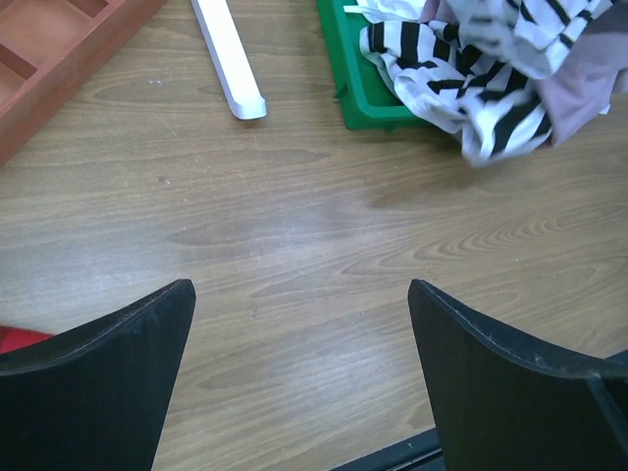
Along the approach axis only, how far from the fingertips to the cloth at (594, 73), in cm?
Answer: The cloth at (594, 73): 29 cm.
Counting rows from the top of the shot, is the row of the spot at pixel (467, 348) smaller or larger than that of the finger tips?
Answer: The row number is larger for the spot at pixel (467, 348).
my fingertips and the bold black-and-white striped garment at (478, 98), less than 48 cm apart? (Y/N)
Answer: Y
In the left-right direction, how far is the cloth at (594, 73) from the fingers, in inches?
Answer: Approximately 11 in right.
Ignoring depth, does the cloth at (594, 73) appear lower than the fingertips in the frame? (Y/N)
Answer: N.
